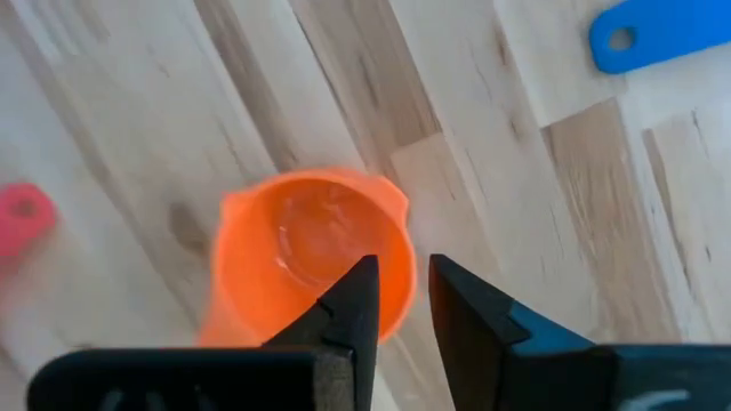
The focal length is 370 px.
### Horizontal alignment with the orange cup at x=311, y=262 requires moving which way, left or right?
left

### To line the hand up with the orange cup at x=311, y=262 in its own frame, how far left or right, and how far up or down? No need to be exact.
left: 0.04 m, down: 0.04 m

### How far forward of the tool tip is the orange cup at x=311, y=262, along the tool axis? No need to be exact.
0.08 m

